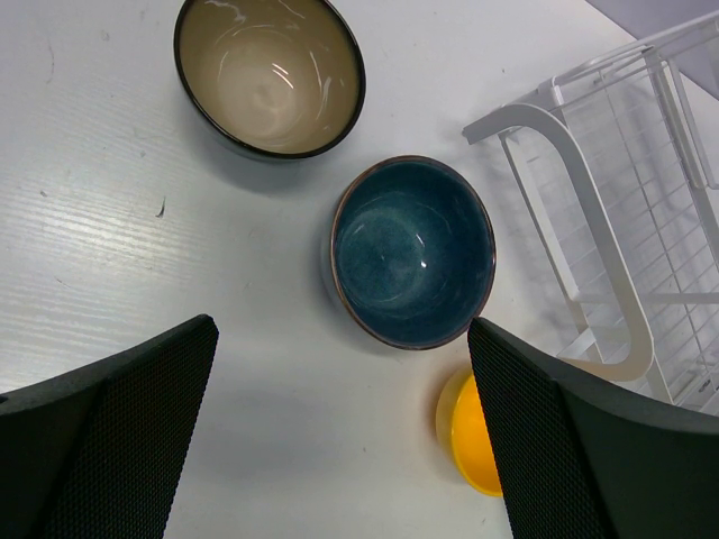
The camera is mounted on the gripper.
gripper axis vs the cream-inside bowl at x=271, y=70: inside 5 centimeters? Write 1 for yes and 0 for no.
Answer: 0
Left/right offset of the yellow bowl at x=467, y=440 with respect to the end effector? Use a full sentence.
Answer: The side-to-side move that centers the gripper on the yellow bowl at x=467, y=440 is 10.1 centimeters right.
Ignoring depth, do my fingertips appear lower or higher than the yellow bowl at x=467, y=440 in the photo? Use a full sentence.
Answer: In the photo, the fingertips appear higher than the yellow bowl at x=467, y=440.
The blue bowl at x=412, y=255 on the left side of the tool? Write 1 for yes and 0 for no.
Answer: 0
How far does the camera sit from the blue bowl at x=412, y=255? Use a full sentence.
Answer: Seen from the camera, the blue bowl at x=412, y=255 lies at a depth of 38.0 centimeters.
